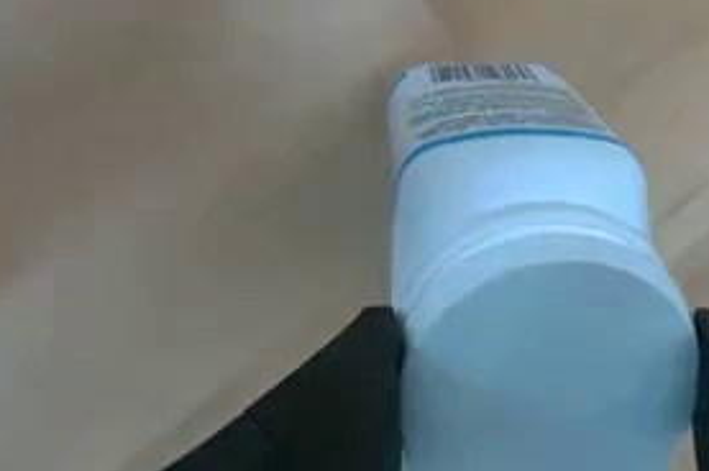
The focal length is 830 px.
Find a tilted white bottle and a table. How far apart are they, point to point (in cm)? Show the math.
Tilted white bottle: pixel (528, 295), depth: about 9.1 cm
Table: pixel (31, 119), depth: about 14.8 cm
Offset in the image plane: about 8.9 cm
Depth offset = 14.8 - 9.1 = 5.7 cm
Distance = sqrt(offset in the image plane^2 + depth offset^2) = sqrt(8.9^2 + 5.7^2) = 10.6 cm
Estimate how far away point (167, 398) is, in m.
0.165
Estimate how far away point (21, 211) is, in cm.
15.0
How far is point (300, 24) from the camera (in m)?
0.160
